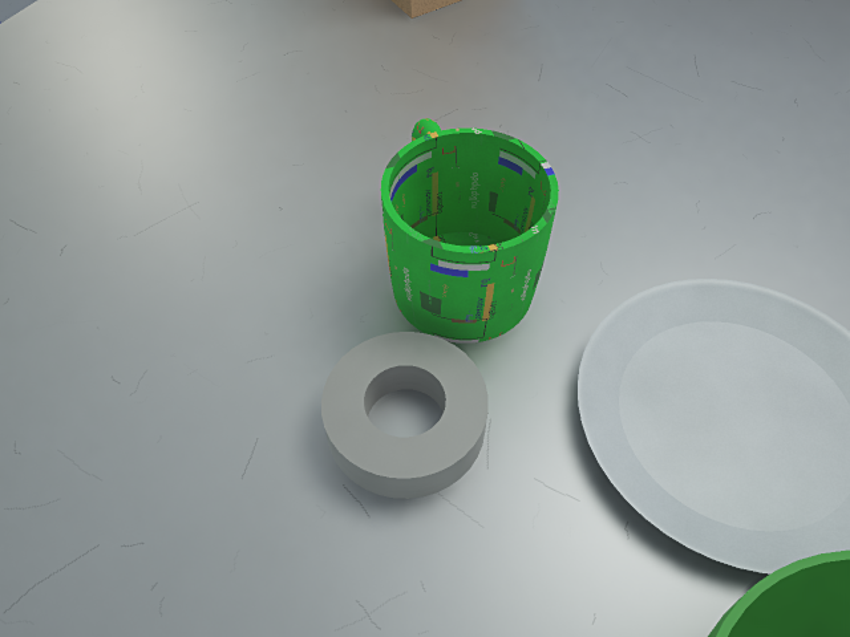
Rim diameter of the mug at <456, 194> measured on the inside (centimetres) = 6.4
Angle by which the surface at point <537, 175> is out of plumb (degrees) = 1
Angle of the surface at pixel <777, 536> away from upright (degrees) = 67
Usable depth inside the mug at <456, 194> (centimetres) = 5.9
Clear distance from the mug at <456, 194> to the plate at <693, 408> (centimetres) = 3.1
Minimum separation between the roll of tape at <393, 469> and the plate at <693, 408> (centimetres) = 3.7
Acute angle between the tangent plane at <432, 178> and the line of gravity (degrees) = 1
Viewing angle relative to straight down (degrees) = 36
